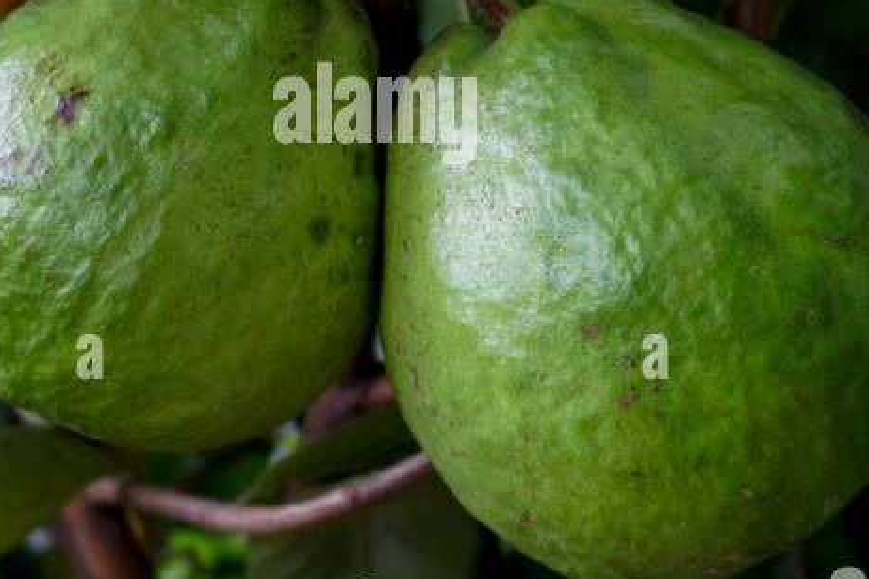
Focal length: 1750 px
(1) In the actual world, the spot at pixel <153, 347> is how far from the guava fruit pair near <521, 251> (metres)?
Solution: About 0.054 m apart.
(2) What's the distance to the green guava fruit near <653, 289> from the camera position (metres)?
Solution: 0.236 m from the camera.
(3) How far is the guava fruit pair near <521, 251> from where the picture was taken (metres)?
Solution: Maybe 0.239 m.
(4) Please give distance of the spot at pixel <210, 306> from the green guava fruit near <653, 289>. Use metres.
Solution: Approximately 0.062 m.
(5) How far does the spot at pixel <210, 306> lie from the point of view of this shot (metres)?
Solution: Its depth is about 0.246 m.
